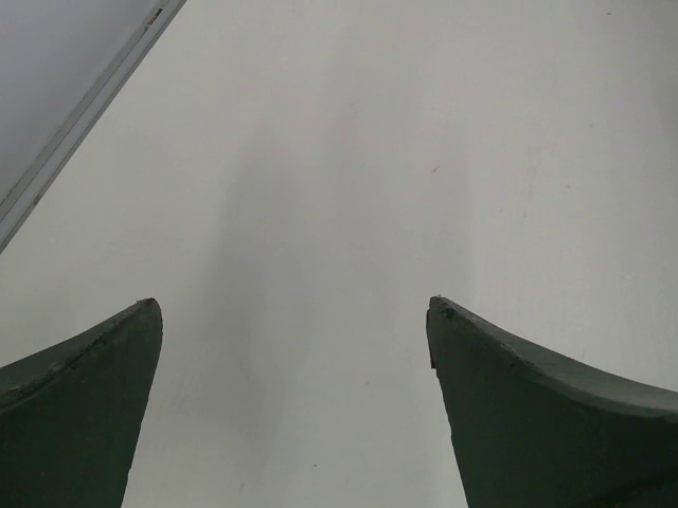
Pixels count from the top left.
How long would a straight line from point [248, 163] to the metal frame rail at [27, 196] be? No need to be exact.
approximately 16 centimeters
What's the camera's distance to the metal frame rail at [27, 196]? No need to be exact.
approximately 30 centimeters
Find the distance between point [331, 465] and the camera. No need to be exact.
approximately 21 centimeters
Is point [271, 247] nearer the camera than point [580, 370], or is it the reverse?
point [580, 370]
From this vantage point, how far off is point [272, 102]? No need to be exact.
approximately 34 centimeters
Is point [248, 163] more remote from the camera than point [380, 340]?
yes
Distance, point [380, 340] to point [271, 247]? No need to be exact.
approximately 8 centimeters
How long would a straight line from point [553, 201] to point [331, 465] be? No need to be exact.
approximately 21 centimeters
